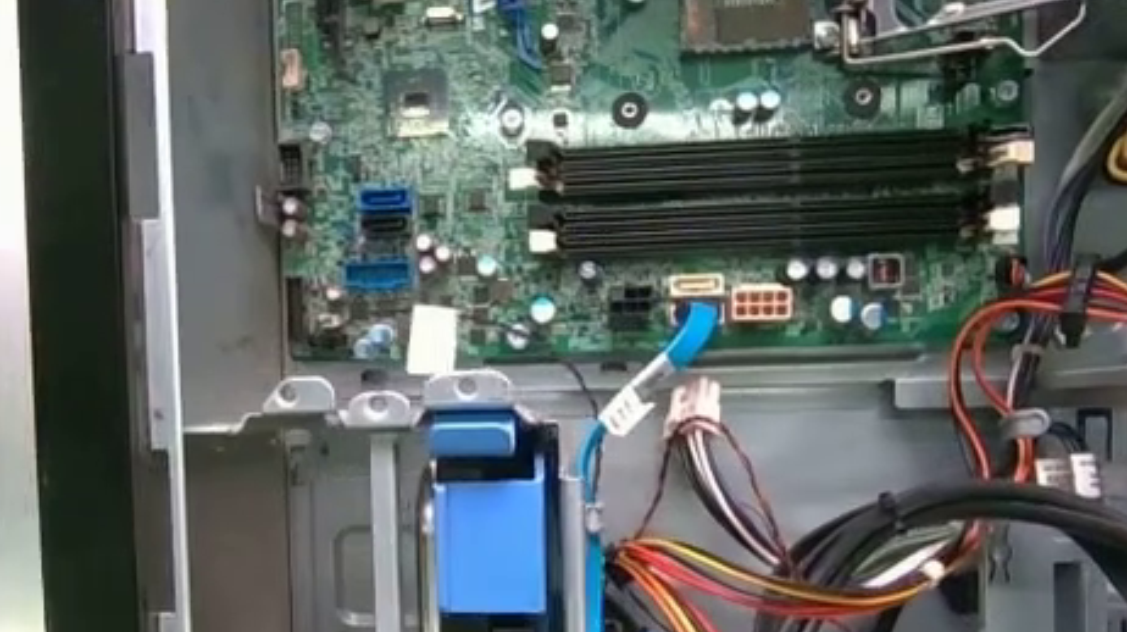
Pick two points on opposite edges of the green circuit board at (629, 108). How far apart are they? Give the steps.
Real span ≈ 24.8 cm
Edge pixels: (279, 108), (1023, 108)
Span in pixels = 1023 − 279 = 744 px
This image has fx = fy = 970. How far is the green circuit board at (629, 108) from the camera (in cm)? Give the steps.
Distance = focal length × real span / span in pixels = 970 × 24.8 / 744 = 32.3 cm
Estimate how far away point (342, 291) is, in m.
0.34
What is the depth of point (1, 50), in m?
0.37
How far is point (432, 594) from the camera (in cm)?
20.0
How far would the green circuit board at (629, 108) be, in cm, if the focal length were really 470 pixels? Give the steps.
Distance = focal length × real span / span in pixels = 470 × 24.8 / 744 = 15.7 cm
